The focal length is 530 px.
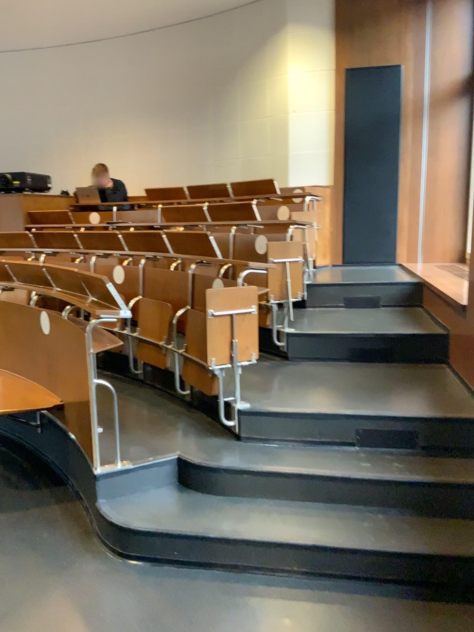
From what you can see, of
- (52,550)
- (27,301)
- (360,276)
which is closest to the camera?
(52,550)

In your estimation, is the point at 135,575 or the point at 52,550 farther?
the point at 52,550

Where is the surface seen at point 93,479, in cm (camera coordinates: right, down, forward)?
(-74, 89, 275)

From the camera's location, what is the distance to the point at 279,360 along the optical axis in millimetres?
3703

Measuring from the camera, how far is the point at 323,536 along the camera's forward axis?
2232 mm

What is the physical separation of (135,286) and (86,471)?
1429 millimetres

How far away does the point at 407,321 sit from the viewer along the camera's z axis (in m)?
4.03

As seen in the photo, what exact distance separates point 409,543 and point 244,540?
69cm

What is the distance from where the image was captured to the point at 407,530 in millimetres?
2256

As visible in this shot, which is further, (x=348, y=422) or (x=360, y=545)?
(x=348, y=422)

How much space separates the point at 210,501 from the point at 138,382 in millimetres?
1478

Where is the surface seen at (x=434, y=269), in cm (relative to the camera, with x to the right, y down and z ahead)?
(163, -33, 430)

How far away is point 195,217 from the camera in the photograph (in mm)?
4848

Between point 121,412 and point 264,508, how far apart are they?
121cm

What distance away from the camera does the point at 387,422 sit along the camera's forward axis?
2705 millimetres

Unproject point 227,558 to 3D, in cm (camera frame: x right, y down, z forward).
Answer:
(-4, 107, 225)

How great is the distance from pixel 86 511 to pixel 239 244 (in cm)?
201

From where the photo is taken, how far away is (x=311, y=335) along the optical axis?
3.73 meters

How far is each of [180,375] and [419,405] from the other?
1.47m

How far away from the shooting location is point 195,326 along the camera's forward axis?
3.41m

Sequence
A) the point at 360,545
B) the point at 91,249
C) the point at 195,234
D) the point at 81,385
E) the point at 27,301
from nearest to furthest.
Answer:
1. the point at 360,545
2. the point at 81,385
3. the point at 27,301
4. the point at 195,234
5. the point at 91,249

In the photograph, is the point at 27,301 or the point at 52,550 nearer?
the point at 52,550

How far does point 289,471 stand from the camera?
8.22 ft
